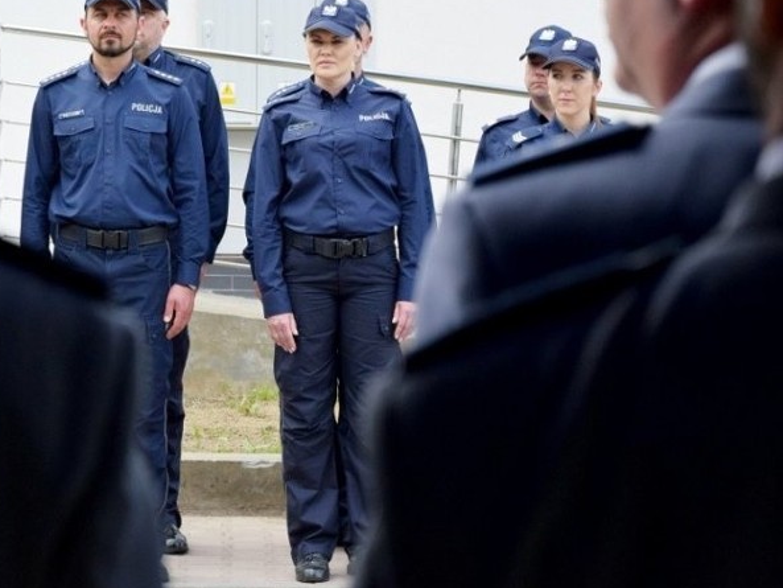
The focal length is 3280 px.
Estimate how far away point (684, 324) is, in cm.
428.5
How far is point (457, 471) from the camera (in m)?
4.33
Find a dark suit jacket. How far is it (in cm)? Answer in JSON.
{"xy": [589, 201], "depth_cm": 468.5}
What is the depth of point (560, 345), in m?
4.32
